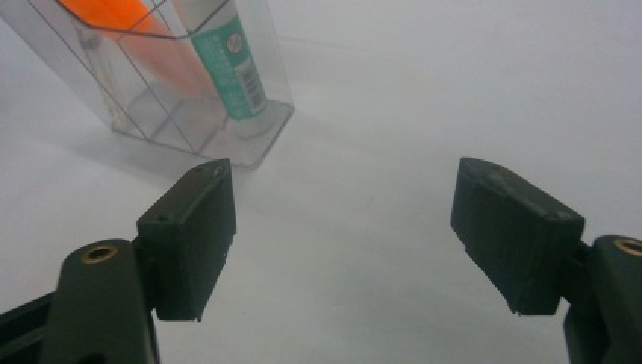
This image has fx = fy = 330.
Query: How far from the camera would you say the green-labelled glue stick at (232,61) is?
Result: I'd say 15.9 cm.
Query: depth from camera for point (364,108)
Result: The depth is 21.3 cm.
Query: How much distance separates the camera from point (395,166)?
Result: Close to 18.4 cm.
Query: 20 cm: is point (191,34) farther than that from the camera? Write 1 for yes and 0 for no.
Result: 0
